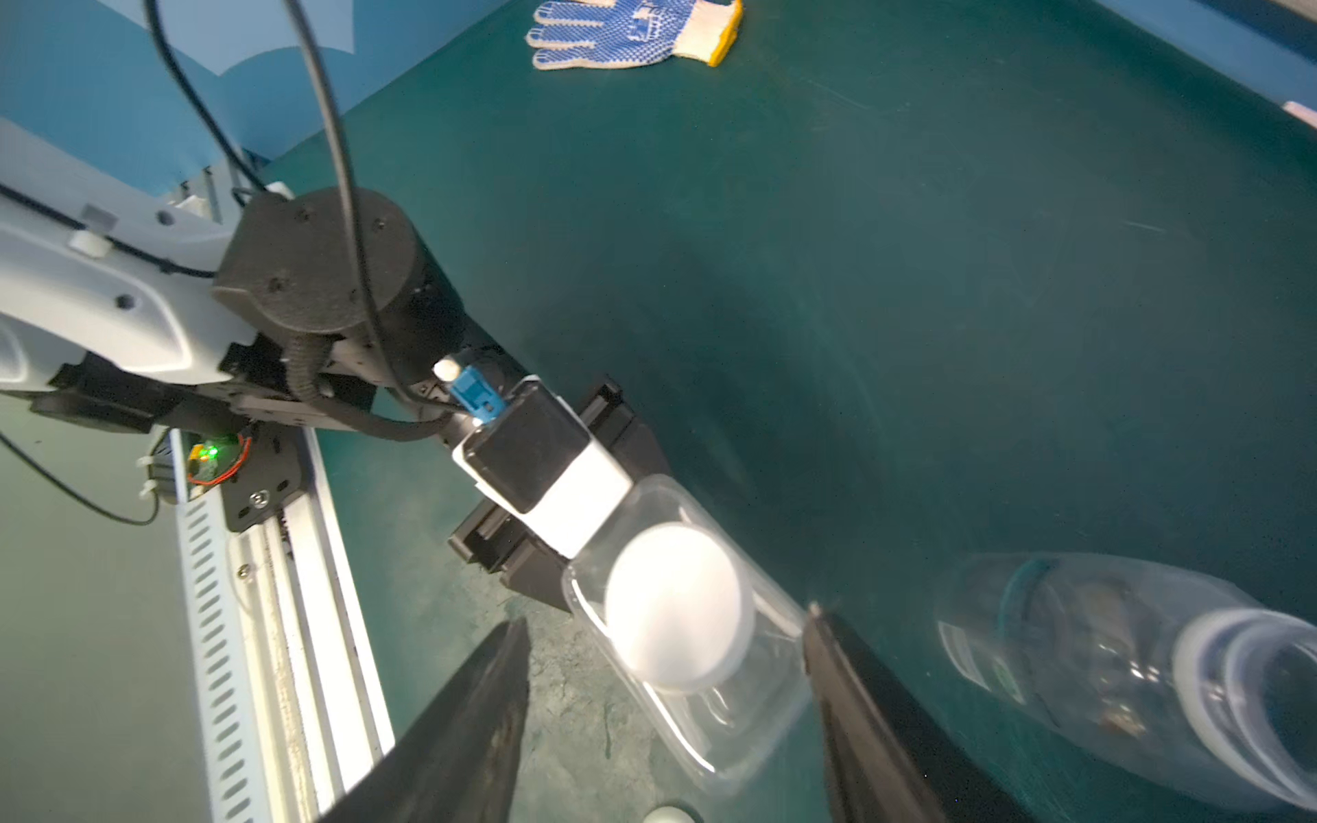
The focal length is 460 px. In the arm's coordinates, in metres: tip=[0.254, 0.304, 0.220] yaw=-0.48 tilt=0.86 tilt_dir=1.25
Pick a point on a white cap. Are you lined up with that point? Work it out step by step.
White cap: pixel (679, 598)
Spot straight below the gripper: (682, 634)
Error right in the image ≈ -0.001 m
Error up in the image ≈ 0.008 m
Image right, in the arm's axes = (cos(yaw), sin(yaw)) = (cos(-0.48), sin(-0.48)) = (0.887, -0.462)
Image up, in the arm's axes = (-sin(yaw), cos(yaw)) = (0.462, 0.887)
Move = error right × image right + error up × image up = -0.001 × (0.887, -0.462) + 0.008 × (0.462, 0.887) = (0.003, 0.008) m
Goal = tip + move = (0.254, 0.304) + (0.003, 0.008) = (0.257, 0.312) m
Distance to move = √(0.003² + 0.008²) = 0.009 m
Lined up (within 0.02 m)? 0.009 < 0.02, so yes
